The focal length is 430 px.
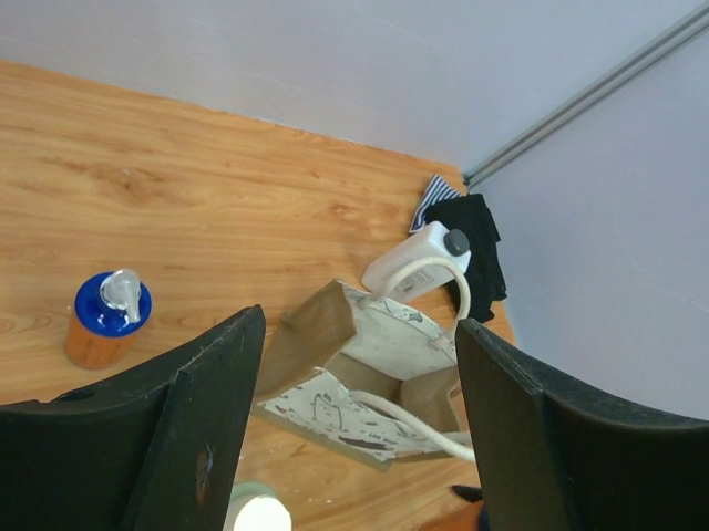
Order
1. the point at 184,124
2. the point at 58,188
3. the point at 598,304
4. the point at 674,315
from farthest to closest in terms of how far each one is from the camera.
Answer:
the point at 598,304, the point at 674,315, the point at 184,124, the point at 58,188

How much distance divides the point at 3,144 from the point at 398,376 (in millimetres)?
554

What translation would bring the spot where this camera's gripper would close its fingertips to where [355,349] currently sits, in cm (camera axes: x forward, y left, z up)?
(44.3, 0.8, -9.0)

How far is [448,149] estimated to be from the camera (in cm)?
91.1

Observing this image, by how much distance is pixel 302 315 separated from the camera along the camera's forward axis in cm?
53.1

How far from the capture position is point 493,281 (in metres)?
0.81

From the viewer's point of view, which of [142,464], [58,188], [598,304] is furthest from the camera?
[598,304]

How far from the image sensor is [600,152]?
802 millimetres

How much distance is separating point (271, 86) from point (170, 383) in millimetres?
632

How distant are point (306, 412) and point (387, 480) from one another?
0.18 metres

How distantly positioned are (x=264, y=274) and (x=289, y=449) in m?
0.23

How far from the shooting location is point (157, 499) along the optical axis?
76 mm

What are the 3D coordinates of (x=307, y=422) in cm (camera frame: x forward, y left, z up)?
(50.3, 6.3, -17.8)

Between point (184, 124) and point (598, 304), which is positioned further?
point (598, 304)

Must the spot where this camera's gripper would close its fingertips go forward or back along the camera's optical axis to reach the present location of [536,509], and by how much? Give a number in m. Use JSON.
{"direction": "back", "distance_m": 0.070}

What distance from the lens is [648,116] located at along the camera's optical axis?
74.1 cm

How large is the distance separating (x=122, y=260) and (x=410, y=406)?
0.39m

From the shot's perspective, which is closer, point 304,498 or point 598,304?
point 304,498

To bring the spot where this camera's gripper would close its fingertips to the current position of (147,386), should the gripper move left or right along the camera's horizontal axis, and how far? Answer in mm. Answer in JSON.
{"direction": "left", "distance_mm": 39}

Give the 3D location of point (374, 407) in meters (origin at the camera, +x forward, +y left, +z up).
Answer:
(0.438, -0.014, -0.140)

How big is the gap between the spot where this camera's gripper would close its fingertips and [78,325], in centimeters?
29.5

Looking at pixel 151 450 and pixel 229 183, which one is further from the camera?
pixel 229 183

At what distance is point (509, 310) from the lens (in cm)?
95.2

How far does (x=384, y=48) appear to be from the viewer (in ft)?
2.01

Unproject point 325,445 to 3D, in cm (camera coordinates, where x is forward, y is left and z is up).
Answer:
(54.7, 4.6, -22.3)

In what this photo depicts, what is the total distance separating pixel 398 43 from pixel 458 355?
58.3 centimetres

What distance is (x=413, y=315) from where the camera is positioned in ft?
1.71
